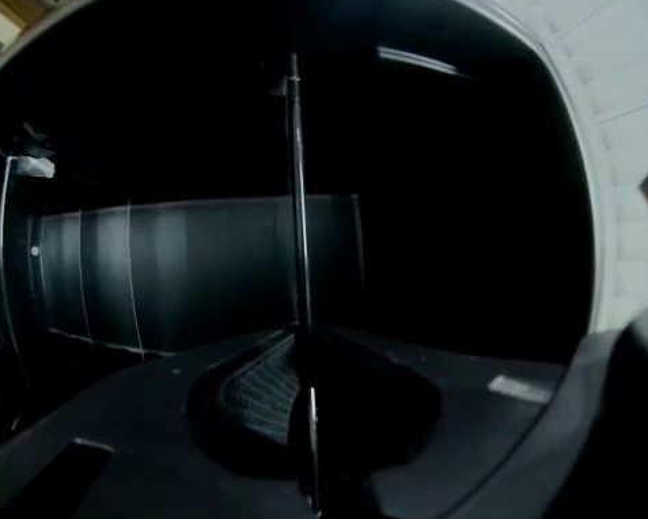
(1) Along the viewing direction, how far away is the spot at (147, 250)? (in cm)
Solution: about 27.5 cm
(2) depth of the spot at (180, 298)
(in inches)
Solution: about 11.6 in
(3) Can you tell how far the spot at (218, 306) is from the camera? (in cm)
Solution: about 30.9 cm
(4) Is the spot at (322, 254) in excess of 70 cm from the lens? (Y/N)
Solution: N
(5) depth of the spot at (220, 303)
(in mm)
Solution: about 309 mm
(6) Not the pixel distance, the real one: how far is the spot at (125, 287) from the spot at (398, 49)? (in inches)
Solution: about 18.4 in
